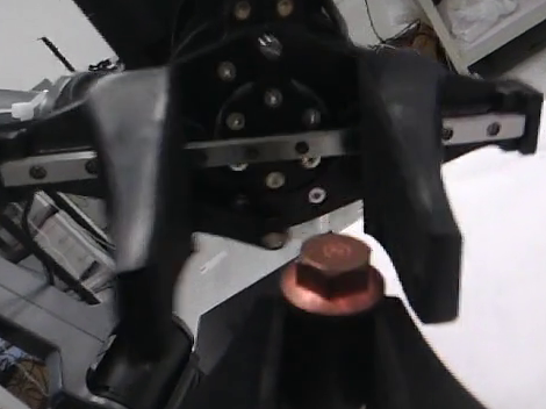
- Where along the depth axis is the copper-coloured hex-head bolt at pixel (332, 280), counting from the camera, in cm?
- 10.2 centimeters
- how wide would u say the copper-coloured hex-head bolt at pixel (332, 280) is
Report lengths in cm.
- 1.9 centimeters
